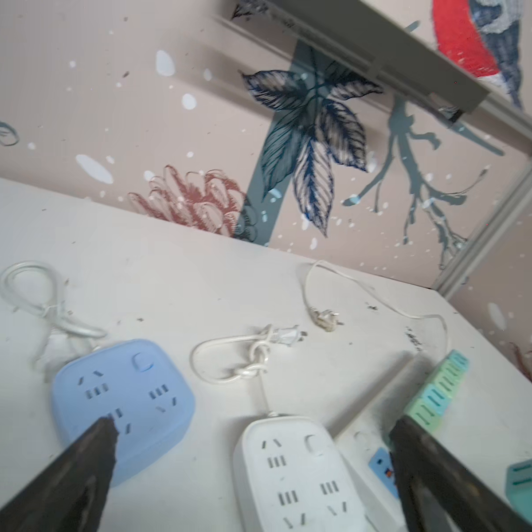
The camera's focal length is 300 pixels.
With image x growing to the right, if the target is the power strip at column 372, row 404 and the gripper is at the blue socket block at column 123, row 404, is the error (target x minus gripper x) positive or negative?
positive
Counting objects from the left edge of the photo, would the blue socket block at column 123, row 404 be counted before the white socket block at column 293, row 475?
yes
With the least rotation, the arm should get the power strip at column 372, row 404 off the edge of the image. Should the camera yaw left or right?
left
